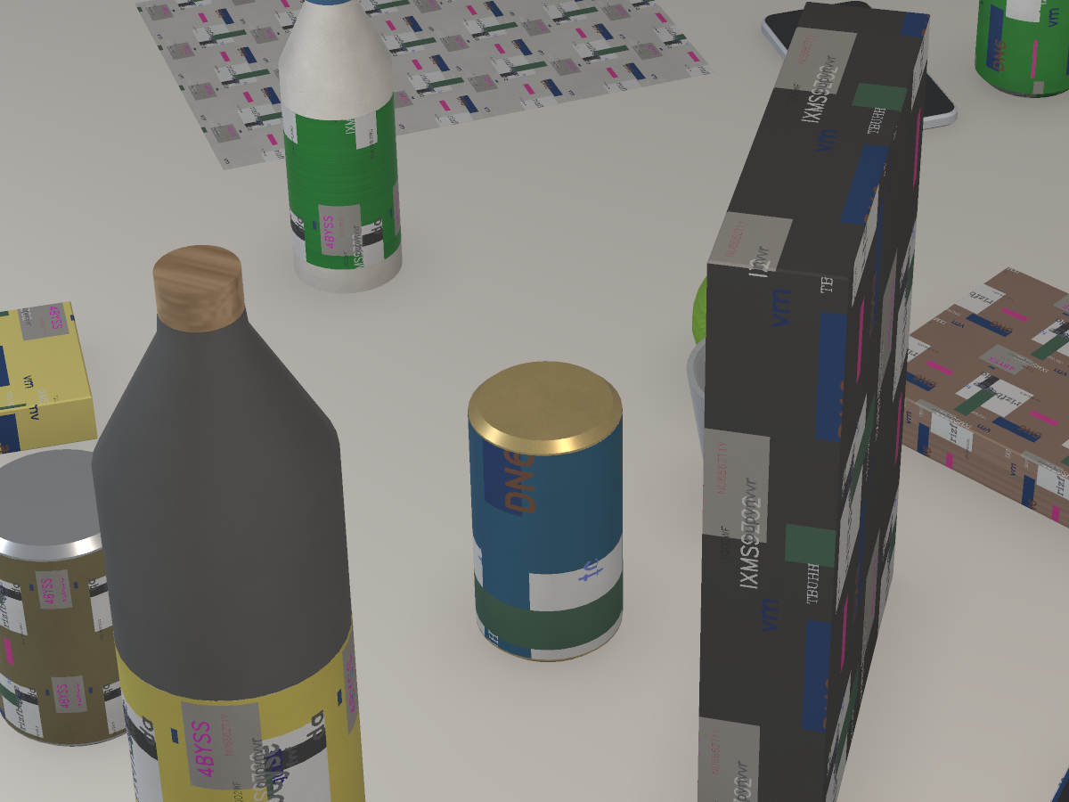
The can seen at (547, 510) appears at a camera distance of 4.1 feet.
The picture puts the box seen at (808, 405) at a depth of 3.5 feet.
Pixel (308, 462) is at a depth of 3.4 feet.
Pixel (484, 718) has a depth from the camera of 4.2 feet.
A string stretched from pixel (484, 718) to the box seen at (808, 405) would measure 0.9 feet.
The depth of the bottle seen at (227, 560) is 3.4 feet.
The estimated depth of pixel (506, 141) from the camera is 5.5 feet.
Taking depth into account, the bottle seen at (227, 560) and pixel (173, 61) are 2.6 feet apart.
